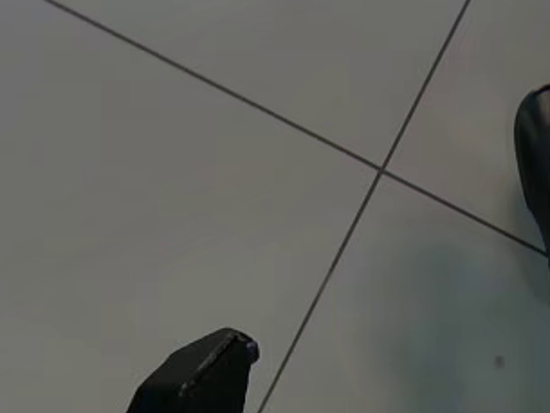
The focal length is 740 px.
I'd like to know the distance between the point at <47, 51> and the point at <175, 109>. Use m. Format: JSON

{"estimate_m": 0.113}

Tell me how far into the scene the point at <47, 51> sits, measured from the camera. Use m. Format: JSON

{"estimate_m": 0.644}

How far off is the point at <356, 170> from whoever took this picture? Use m. Format: JSON

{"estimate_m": 0.614}

What's the depth to the point at <321, 47>? Use m. Format: JSON

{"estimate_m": 0.609}

What's the range from the camera to the point at <275, 193>? Use m. Format: JSON

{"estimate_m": 0.622}

What is the depth value of the point at <381, 20>? Use m. Format: JSON

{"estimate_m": 0.596}

